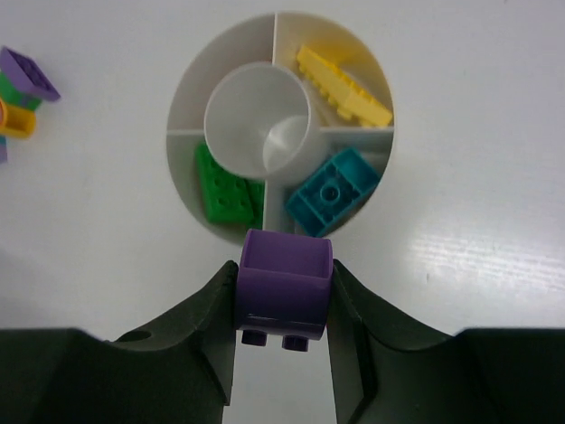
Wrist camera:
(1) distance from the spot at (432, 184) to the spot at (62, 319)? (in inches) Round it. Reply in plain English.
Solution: In the real scene, the spot at (432, 184) and the spot at (62, 319) are separated by 15 inches, point to point.
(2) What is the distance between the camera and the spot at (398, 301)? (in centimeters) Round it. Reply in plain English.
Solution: Looking through the camera, the spot at (398, 301) is about 28 centimeters away.
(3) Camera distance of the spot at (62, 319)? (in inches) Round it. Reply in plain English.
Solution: In this image, the depth of the spot at (62, 319) is roughly 15 inches.
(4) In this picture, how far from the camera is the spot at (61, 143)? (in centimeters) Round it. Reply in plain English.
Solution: The spot at (61, 143) has a depth from the camera of 39 centimeters.
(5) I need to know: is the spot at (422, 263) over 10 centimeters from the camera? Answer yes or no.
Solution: Yes.
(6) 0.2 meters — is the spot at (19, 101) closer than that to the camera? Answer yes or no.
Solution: No.
